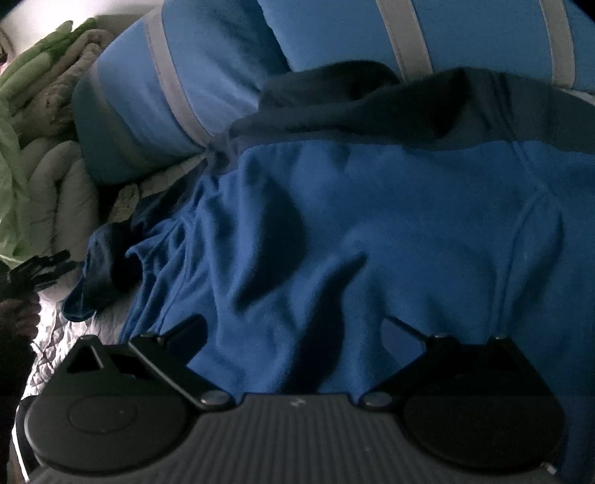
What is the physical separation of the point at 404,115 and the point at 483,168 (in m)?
0.09

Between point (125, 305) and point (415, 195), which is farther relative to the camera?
point (125, 305)

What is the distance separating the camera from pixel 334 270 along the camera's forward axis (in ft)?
0.67

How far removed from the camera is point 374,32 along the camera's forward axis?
0.24 metres

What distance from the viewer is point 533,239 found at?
0.14 meters

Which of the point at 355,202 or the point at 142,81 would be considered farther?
the point at 142,81

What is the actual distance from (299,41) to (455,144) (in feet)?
0.78

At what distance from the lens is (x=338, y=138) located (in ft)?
0.80

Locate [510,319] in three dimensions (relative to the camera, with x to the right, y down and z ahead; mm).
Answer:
(134, 41, 132)

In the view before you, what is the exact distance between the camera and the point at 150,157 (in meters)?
0.48

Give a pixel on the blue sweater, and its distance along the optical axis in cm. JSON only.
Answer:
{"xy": [372, 242], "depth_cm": 20.0}

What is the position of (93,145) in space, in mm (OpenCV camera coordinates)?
(-460, -247, 458)

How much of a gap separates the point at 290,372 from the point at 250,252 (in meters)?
0.10

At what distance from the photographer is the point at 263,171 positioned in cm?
26.5

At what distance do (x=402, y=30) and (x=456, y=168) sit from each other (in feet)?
0.64

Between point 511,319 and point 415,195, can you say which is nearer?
point 511,319

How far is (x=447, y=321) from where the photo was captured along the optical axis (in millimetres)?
152

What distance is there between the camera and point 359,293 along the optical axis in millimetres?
192
